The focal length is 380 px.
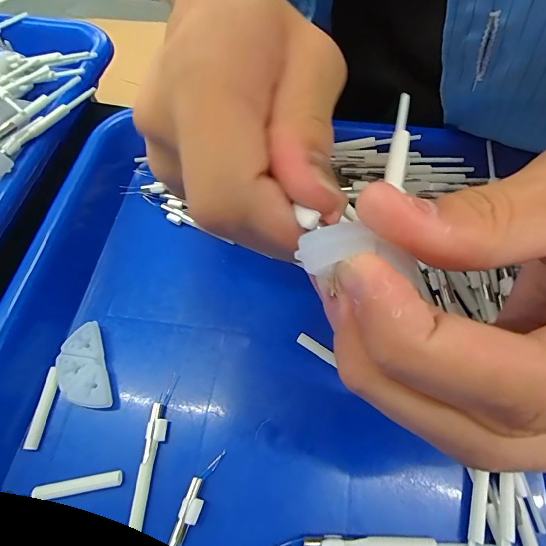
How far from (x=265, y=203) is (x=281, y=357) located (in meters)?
0.100

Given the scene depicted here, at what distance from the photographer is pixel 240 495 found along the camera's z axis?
0.490 ft

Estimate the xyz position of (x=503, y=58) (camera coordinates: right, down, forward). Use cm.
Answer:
(8.0, -7.5, 13.2)

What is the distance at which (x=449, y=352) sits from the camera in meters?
0.070

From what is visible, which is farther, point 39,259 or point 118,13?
point 118,13

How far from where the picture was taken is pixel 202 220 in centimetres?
9.5

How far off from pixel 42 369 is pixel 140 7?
1829 mm

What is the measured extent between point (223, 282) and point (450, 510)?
0.444 feet

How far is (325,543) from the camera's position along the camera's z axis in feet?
0.447

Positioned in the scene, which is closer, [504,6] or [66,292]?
[504,6]

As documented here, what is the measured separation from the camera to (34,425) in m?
0.160

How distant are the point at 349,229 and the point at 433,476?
119 millimetres

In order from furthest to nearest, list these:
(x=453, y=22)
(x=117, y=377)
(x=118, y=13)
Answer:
(x=118, y=13)
(x=117, y=377)
(x=453, y=22)

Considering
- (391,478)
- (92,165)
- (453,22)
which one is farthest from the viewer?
(92,165)

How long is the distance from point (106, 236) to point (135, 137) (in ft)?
0.212

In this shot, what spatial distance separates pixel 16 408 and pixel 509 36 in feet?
0.777

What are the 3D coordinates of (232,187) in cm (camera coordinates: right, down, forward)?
(-1.0, -2.0, 9.0)

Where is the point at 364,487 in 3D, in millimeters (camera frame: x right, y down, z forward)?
(36, 85, 149)

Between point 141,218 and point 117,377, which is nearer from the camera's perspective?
point 117,377

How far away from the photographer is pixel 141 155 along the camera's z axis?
0.756 feet

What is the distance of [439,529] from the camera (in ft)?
0.461

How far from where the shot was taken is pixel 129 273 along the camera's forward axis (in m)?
0.199

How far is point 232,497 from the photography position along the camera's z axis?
0.488ft
